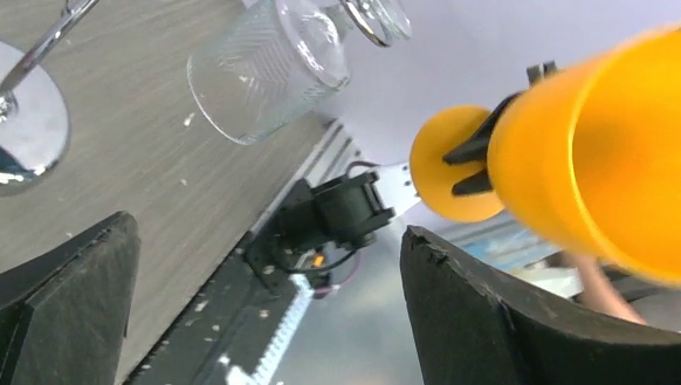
Input: Which is the closer of the two, the surface at <80, 32> or the surface at <447, 12>?
Output: surface at <80, 32>
Input: Tell me which of the surface at <432, 279> and the surface at <11, 336> sits nearer to the lens.
Output: surface at <11, 336>
Input: How far is the surface at <447, 12> to the surface at <11, 336>? (Unit: inches) Leave out the unit.
Output: 31.4
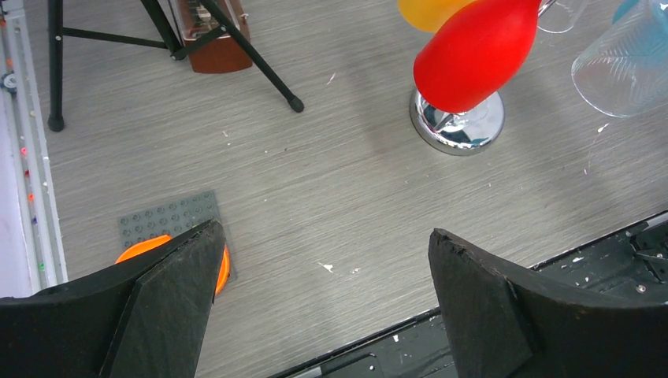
Input: Which is the closer of the two, the surface at <521, 340> or the surface at <460, 342>?
Output: surface at <521, 340>
Input: Tell me which of the surface at <137, 279> and the surface at <177, 55> sits nearer to the lens.
Output: surface at <137, 279>
Input: How far is the surface at <137, 279> to the surface at <98, 47>? (Unit: inches) Leave out the unit.
Output: 24.0
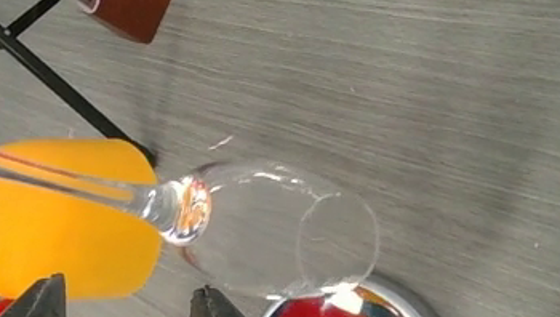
Input: Which is the closer of the two, the surface at <162, 301> or the surface at <82, 276>?
Output: surface at <82, 276>
Input: Tell me which of the surface at <343, 164> and the surface at <64, 151> sits nearer to the lens.
Output: surface at <64, 151>
Input: How far is the surface at <266, 23> to the surface at <351, 180>? (Unit: inches) Leave out the unit.
Output: 5.7
